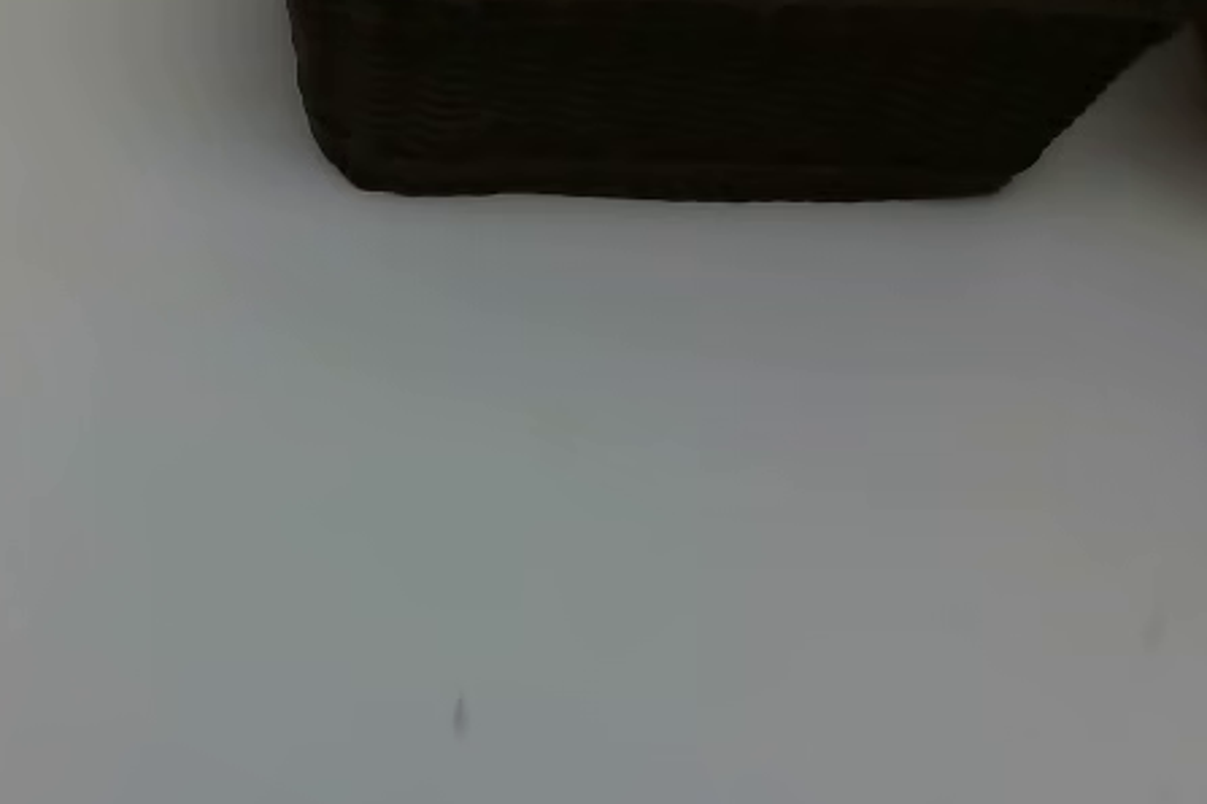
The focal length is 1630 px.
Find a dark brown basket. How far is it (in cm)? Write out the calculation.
Pixel: (600, 60)
Endpoints: (295, 39), (1159, 39)
Size in pixels = 1159 - 295 = 864 px
Actual size ≈ 24.6 cm
Distance from the camera = focal length * actual size / size in pixels = 1630 * 24.6 / 864 = 46.4 cm
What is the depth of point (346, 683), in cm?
41.5
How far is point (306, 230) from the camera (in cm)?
51.9
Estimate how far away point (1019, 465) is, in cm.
49.5
